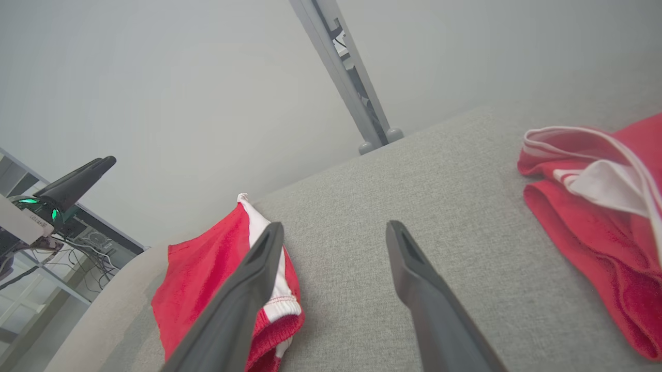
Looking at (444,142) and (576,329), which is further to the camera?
(444,142)

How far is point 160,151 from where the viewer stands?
698mm

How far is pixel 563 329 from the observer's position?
12.2cm

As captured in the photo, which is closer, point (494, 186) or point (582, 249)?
point (582, 249)

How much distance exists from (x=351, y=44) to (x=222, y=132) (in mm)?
379

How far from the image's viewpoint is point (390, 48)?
505 millimetres

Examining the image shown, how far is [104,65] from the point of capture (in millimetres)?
559

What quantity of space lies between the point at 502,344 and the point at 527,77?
0.579 meters

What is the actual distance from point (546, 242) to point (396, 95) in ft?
1.564

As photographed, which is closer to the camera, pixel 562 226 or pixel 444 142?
pixel 562 226

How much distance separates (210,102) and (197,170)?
0.224 meters

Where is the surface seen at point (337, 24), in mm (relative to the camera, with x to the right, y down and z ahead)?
(18, -313, 494)

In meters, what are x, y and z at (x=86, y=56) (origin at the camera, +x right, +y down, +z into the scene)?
(-0.539, -0.286, 0.547)

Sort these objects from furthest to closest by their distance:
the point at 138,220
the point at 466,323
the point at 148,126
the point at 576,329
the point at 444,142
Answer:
the point at 138,220
the point at 148,126
the point at 444,142
the point at 576,329
the point at 466,323

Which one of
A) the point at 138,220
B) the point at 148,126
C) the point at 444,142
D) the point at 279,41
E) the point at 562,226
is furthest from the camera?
the point at 138,220

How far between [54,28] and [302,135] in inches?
22.60

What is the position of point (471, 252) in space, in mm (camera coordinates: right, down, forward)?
(97, 46, 172)

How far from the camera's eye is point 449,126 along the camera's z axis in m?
0.309

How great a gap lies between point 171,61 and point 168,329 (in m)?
0.546

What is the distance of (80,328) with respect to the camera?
0.431 metres

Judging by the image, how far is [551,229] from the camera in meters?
0.155

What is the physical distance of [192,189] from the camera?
0.783 meters

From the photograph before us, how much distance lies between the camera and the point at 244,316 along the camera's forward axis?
69 mm
